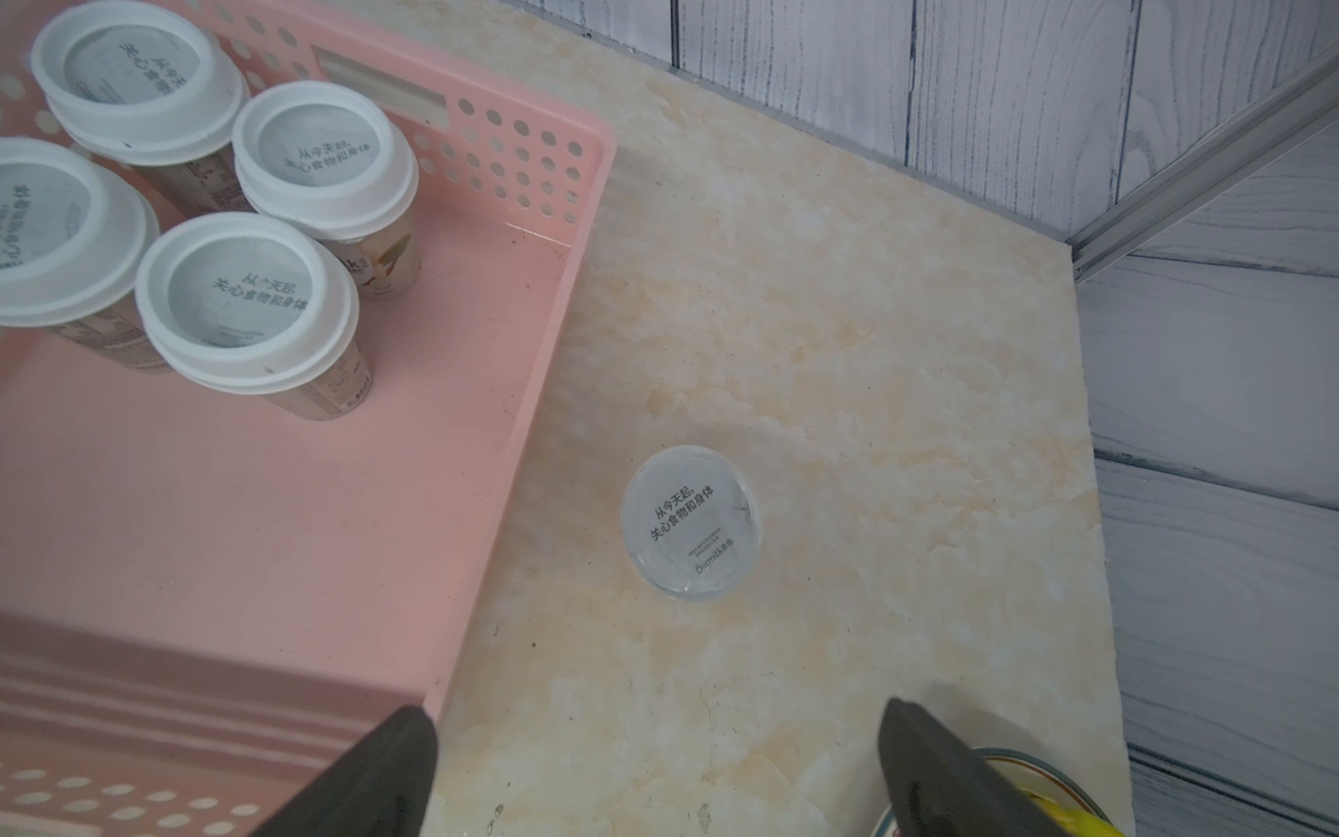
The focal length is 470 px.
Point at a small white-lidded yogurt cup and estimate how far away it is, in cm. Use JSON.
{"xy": [244, 294], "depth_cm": 18.7}
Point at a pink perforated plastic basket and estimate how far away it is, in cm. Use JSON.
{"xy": [244, 559], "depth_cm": 22.2}
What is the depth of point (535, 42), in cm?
36.2
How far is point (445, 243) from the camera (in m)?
0.291
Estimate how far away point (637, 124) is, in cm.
36.2
